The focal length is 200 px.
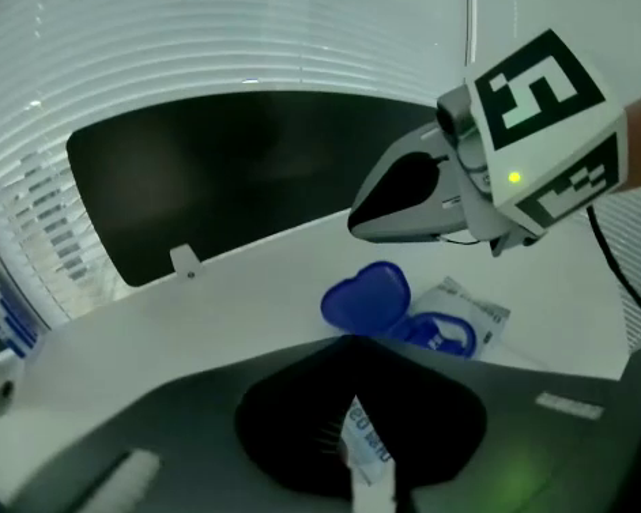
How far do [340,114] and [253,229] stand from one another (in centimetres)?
25.5

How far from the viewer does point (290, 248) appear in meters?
0.363

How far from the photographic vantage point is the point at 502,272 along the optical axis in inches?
10.64

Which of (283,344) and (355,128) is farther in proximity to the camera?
(355,128)

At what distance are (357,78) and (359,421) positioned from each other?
0.513 metres

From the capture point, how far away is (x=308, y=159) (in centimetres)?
33.7

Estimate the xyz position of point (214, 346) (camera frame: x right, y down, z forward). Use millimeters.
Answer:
(-124, 104, 224)

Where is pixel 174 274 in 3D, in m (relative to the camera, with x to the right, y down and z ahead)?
(-0.239, 0.032, 0.313)

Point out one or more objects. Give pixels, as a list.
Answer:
- white printed strip (368, 444)
- wet wipes pack (482, 319)

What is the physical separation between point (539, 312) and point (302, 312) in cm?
34.5

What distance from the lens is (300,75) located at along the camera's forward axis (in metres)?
0.268

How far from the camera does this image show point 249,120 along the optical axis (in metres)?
0.255

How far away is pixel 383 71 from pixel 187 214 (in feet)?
1.522

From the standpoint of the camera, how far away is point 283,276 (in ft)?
1.012

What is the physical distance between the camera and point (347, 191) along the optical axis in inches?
16.47

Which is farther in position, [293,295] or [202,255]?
[202,255]

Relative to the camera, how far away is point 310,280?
0.298m

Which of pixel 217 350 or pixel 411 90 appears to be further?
pixel 411 90
